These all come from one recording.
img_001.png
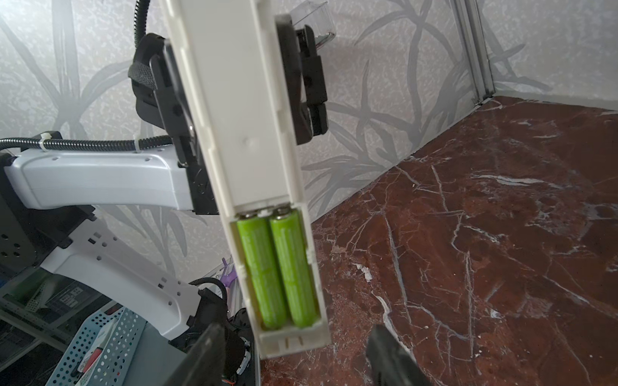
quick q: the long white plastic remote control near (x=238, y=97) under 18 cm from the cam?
yes
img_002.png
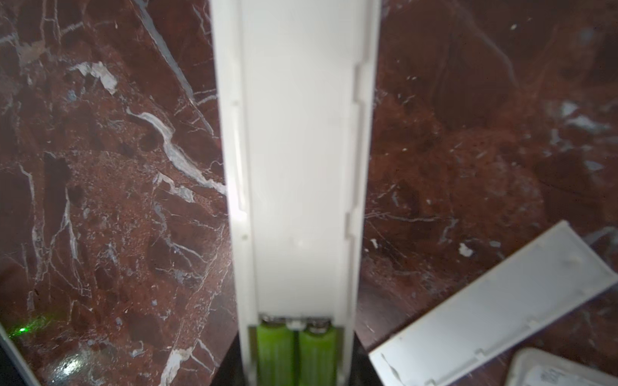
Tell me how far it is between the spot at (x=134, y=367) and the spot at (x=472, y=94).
approximately 27.1 cm
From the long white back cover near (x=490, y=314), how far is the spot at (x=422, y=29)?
approximately 13.5 cm
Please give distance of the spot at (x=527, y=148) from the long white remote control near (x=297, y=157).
approximately 12.7 cm
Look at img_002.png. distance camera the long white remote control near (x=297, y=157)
approximately 5.2 cm
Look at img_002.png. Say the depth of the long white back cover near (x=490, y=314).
approximately 12.7 cm
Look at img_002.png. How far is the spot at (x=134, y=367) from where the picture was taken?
approximately 18.1 cm
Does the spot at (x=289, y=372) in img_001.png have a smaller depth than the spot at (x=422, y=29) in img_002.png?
no
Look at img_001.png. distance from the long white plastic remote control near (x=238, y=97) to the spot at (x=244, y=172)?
approximately 2.1 cm
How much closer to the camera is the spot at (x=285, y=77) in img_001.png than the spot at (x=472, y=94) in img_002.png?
4.9 cm
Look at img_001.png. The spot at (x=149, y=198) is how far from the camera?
approximately 25.7 cm
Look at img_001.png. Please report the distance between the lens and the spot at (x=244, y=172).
approximately 7.8 cm
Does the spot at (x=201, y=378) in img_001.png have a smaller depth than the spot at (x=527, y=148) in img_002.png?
yes
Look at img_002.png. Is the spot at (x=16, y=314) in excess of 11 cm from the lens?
yes
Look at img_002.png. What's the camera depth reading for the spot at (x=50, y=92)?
approximately 20.1 cm
